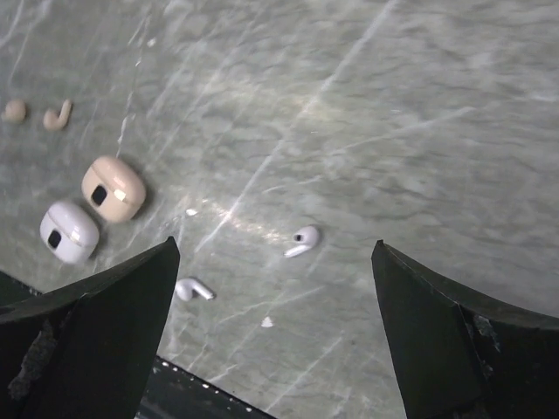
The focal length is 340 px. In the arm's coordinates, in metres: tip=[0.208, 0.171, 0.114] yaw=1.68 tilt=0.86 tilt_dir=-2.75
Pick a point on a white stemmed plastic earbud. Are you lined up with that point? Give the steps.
White stemmed plastic earbud: pixel (307, 237)
Going straight down, the gripper lands at: (325, 224)
Error right in the image: about -0.009 m
Error up in the image: about -0.009 m
Image right, in the arm's axes = (cos(yaw), sin(yaw)) = (cos(1.68), sin(1.68)) = (-0.109, 0.994)
Image up, in the arm's axes = (-sin(yaw), cos(yaw)) = (-0.994, -0.109)
Move = error right * image right + error up * image up = -0.009 * (-0.109, 0.994) + (-0.009) * (-0.994, -0.109) = (0.010, -0.008) m
New position = tip + move = (0.208, 0.171) + (0.010, -0.008) = (0.218, 0.163) m
Distance to move = sqrt(0.010^2 + (-0.008)^2) = 0.013 m
Lined up (within 0.02 m)? 0.013 < 0.02, so yes
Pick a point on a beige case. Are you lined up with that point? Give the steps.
Beige case: pixel (113, 189)
Going straight down, the gripper lands at: (325, 224)
Error right in the image: about -0.165 m
Error up in the image: about 0.025 m
Image right, in the arm's axes = (cos(yaw), sin(yaw)) = (cos(1.68), sin(1.68)) = (-0.109, 0.994)
Image up, in the arm's axes = (-sin(yaw), cos(yaw)) = (-0.994, -0.109)
Move = error right * image right + error up * image up = -0.165 * (-0.109, 0.994) + 0.025 * (-0.994, -0.109) = (-0.007, -0.167) m
New position = tip + move = (0.208, 0.171) + (-0.007, -0.167) = (0.201, 0.004) m
Distance to move = sqrt((-0.007)^2 + (-0.167)^2) = 0.167 m
Lined up (within 0.02 m)? 0.167 >= 0.02, so no
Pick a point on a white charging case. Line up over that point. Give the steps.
White charging case: pixel (68, 231)
Going straight down, the gripper lands at: (325, 224)
Error right in the image: about -0.215 m
Error up in the image: about -0.011 m
Image right, in the arm's axes = (cos(yaw), sin(yaw)) = (cos(1.68), sin(1.68)) = (-0.109, 0.994)
Image up, in the arm's axes = (-sin(yaw), cos(yaw)) = (-0.994, -0.109)
Move = error right * image right + error up * image up = -0.215 * (-0.109, 0.994) + (-0.011) * (-0.994, -0.109) = (0.034, -0.213) m
New position = tip + move = (0.208, 0.171) + (0.034, -0.213) = (0.242, -0.042) m
Distance to move = sqrt(0.034^2 + (-0.213)^2) = 0.216 m
Lined up already (within 0.02 m)? 0.216 >= 0.02, so no
